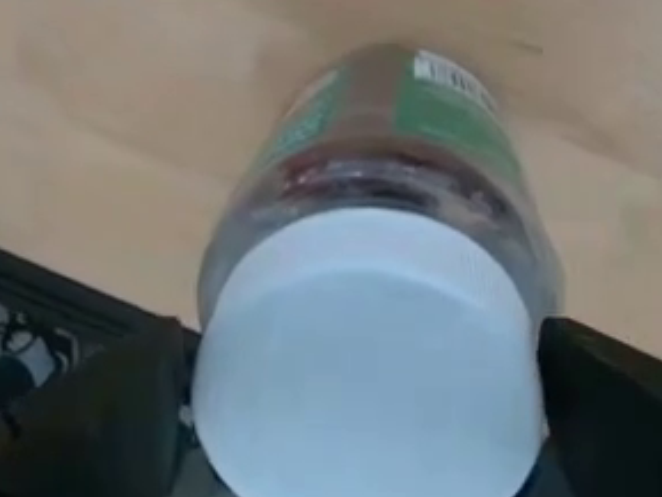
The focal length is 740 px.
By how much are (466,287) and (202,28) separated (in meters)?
0.133

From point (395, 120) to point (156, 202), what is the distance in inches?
4.44

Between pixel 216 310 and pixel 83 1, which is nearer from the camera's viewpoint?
pixel 216 310

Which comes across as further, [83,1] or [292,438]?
[83,1]

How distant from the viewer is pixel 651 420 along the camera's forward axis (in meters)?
0.081

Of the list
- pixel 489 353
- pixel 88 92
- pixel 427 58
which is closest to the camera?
pixel 489 353

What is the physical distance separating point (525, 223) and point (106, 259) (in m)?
0.153

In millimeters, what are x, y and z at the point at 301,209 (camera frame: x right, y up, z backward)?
(-4, 5, -103)

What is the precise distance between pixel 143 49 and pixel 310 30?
1.84 inches

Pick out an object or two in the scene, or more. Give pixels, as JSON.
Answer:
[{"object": "clear medicine bottle", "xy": [374, 145]}]

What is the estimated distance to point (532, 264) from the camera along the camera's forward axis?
11.2 centimetres

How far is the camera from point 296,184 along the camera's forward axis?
0.108m

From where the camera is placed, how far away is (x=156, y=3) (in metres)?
0.195

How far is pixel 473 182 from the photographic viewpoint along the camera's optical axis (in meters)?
0.114

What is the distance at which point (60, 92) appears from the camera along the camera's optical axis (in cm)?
21.0

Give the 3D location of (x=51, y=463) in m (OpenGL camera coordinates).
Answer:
(-0.024, -0.019, -0.064)

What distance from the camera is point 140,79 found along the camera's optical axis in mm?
205

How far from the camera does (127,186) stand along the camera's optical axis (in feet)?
0.723
